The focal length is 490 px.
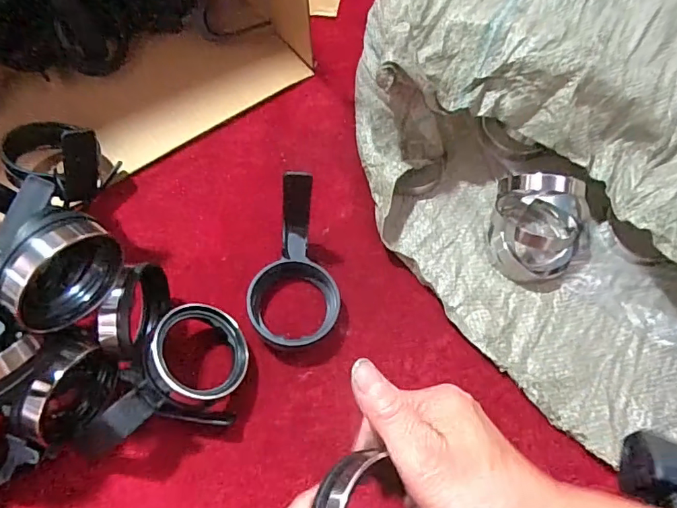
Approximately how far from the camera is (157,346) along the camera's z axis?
327mm

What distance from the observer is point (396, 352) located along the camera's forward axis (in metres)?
0.390

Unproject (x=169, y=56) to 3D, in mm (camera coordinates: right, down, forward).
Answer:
(-169, -197, 491)

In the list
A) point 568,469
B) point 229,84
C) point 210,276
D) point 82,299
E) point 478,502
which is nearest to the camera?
point 478,502

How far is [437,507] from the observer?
215mm

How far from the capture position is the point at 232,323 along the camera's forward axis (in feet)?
1.207

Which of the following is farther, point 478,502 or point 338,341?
point 338,341

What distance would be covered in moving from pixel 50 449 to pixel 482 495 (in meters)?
0.294

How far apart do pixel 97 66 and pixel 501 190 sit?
39.7 centimetres

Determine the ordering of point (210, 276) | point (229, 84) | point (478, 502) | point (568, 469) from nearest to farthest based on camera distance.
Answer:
point (478, 502) < point (568, 469) < point (210, 276) < point (229, 84)

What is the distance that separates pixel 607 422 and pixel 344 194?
0.923 feet

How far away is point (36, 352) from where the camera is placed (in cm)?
29.8

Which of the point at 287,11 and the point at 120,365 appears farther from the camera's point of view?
the point at 287,11

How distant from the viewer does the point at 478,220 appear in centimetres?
44.4

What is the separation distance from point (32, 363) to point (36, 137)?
0.706 ft

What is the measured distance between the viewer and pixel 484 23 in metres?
0.410

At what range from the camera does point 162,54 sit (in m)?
0.489

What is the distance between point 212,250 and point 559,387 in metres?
0.304

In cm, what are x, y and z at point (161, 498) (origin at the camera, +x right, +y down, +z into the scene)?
(-12.4, 17.1, 34.1)

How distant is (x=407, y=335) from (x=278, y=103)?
26.5 cm

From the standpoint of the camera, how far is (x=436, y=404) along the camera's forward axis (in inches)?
9.55

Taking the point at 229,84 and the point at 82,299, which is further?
the point at 229,84

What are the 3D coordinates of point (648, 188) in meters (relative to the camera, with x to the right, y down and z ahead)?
(0.257, -0.055, 0.407)
